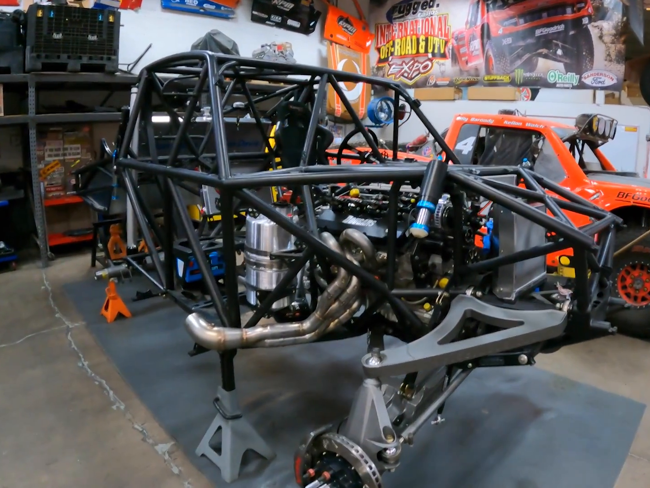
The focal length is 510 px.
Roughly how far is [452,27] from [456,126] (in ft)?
13.5

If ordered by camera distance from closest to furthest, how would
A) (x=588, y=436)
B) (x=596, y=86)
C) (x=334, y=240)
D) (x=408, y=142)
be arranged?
(x=334, y=240), (x=588, y=436), (x=596, y=86), (x=408, y=142)

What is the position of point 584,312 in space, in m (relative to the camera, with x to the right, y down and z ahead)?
(0.92, 0.24, 1.77)

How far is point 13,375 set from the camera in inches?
120

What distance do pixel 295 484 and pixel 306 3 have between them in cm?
730

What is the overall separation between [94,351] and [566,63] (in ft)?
20.8

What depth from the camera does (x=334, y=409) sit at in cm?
267

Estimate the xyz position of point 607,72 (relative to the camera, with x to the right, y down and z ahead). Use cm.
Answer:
(351, -213, 621)

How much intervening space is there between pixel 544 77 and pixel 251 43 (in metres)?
4.07

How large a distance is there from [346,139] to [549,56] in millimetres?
4873

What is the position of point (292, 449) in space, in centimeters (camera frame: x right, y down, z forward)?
(-14, 93, 234)

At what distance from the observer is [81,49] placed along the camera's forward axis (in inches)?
185

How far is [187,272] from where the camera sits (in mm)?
3799

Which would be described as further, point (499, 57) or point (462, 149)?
point (499, 57)

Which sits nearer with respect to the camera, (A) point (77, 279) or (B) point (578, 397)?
(B) point (578, 397)

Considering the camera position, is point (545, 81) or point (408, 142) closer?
point (545, 81)

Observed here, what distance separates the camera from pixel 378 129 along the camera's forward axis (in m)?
9.08

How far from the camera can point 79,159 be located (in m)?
5.60

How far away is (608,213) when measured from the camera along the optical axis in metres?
2.11

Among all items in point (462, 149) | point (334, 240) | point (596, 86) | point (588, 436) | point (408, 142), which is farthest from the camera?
point (408, 142)

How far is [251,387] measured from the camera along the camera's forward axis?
2894 mm

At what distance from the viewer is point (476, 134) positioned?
4487 mm

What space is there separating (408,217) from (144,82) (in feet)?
4.90
